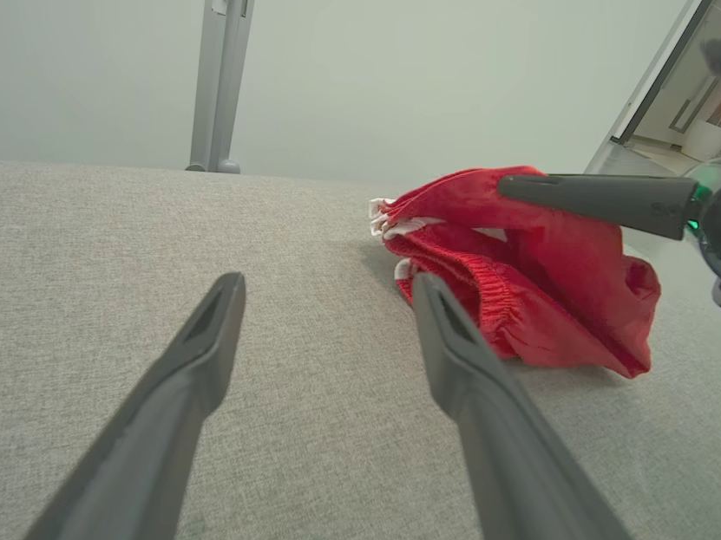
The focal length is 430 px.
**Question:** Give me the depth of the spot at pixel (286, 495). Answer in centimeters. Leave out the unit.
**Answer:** 16.9

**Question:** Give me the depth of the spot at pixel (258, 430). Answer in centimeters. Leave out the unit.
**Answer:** 18.5

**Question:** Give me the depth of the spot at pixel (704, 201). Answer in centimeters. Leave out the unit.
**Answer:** 19.7

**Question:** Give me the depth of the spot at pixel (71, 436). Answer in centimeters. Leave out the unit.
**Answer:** 15.5

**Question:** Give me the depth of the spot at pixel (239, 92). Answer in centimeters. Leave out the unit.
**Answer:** 66.3

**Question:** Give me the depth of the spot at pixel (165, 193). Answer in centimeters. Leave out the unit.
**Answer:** 32.7

